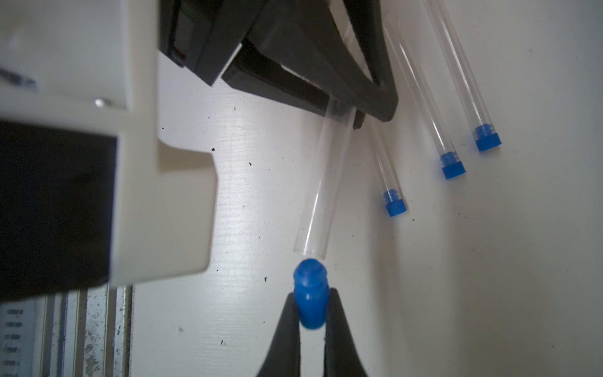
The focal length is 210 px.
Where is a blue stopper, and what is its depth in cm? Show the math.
Position in the image: (310, 286)
Endpoints: (293, 294), (329, 293)
Size in the image = sqrt((329 - 293)**2 + (294 - 293)**2) = 36 px
Actual size ~ 1.4 cm
Distance from the camera = focal length * actual size / size in the image = 210 * 1.4 / 36 = 8.2 cm
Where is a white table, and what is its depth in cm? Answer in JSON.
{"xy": [489, 260], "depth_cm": 18.9}
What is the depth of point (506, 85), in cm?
19.9
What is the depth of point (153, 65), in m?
0.049
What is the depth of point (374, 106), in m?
0.101
